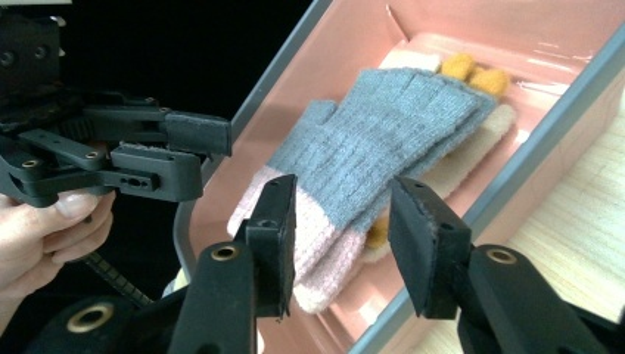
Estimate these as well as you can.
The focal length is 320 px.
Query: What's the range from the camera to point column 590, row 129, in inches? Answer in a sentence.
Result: Along the camera's viewing axis, point column 590, row 129 is 6.1 inches out.
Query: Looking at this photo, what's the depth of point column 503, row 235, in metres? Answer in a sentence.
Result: The camera is separated from point column 503, row 235 by 0.171 metres.
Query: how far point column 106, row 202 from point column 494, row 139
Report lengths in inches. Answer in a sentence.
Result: Going straight from point column 106, row 202 to point column 494, row 139 covers 9.6 inches.
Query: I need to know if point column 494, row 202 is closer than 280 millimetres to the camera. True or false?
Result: True
